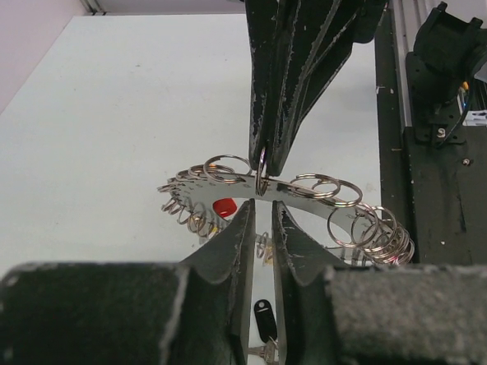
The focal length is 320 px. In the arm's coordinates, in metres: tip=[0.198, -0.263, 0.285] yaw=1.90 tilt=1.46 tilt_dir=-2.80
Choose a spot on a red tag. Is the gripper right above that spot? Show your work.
Red tag: pixel (225, 206)
Going straight down, the gripper lands at: (293, 312)
Offset right in the image ≈ -0.026 m
Offset up in the image ≈ 0.019 m
Image right, in the arm's axes = (cos(yaw), sin(yaw)) = (cos(1.90), sin(1.90)) = (-0.323, 0.946)
Image up, in the arm's axes = (-sin(yaw), cos(yaw)) = (-0.946, -0.323)
Move = offset right × image right + offset up × image up = -0.026 × (-0.323, 0.946) + 0.019 × (-0.946, -0.323) = (-0.010, -0.031) m
New position = tip + move = (0.198, -0.263) + (-0.010, -0.031) = (0.188, -0.294) m
Distance to move = √((-0.010)² + (-0.031)²) = 0.033 m
Lined up (within 0.02 m)? 0.033 ≥ 0.02, so no
